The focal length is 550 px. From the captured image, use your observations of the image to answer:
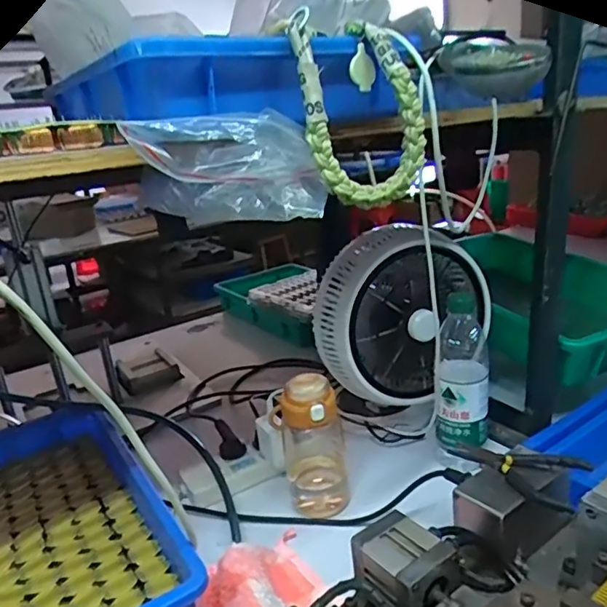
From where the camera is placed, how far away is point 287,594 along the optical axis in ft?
1.75

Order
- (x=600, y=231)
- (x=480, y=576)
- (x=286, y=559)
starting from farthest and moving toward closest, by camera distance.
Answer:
(x=600, y=231) > (x=286, y=559) > (x=480, y=576)

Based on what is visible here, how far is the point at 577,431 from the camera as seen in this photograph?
69.3 centimetres

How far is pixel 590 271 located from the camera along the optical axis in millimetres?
934

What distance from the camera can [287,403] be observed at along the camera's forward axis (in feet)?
2.01

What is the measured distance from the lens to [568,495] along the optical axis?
548mm

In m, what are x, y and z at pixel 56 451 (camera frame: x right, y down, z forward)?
(-0.342, 0.205, 0.759)

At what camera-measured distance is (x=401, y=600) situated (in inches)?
16.08

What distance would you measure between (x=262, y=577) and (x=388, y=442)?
12.00 inches

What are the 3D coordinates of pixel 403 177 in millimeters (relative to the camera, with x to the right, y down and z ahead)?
(73, -92, 399)

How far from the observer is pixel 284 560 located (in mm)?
569

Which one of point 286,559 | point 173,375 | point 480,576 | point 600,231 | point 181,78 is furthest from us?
point 600,231

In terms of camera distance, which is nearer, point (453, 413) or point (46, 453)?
point (453, 413)

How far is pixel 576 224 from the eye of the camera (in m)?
2.03

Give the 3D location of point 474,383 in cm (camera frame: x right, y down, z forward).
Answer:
(20.5, 9.6, 65.7)

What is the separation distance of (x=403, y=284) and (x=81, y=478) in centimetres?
49.6

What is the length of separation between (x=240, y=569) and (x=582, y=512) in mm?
294

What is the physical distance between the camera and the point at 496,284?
1.13 m

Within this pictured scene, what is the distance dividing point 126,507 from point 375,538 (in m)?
0.34

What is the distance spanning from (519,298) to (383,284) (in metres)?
0.42

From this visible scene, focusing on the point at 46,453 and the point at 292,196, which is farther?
the point at 46,453

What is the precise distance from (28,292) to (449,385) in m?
0.64

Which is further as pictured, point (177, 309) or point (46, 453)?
point (177, 309)
